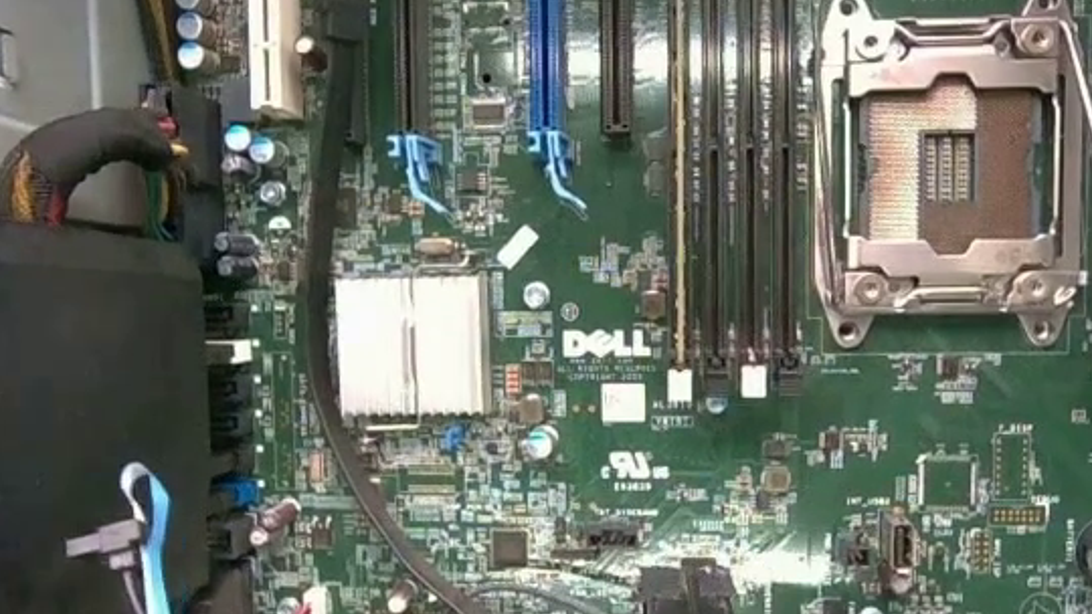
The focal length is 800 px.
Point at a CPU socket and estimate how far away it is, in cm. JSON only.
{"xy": [951, 120], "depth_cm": 22.7}
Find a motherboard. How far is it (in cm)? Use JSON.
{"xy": [741, 251], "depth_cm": 23.4}
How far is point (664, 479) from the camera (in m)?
0.242
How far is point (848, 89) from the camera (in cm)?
22.7
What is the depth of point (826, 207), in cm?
23.0
